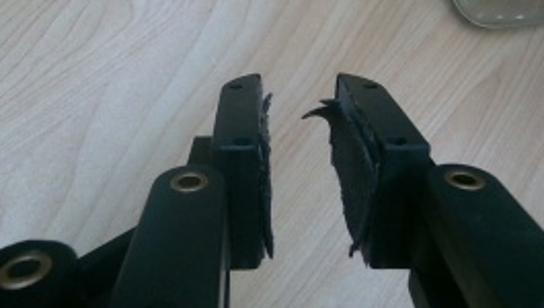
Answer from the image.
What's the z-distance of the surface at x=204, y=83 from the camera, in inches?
I'd say 7.9 in.
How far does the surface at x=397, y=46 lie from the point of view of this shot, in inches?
Maybe 8.7 in.
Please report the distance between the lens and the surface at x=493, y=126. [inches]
Roughly 8.5 in from the viewpoint.
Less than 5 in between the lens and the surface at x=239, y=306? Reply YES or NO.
NO.
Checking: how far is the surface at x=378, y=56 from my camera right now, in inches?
8.6 in.
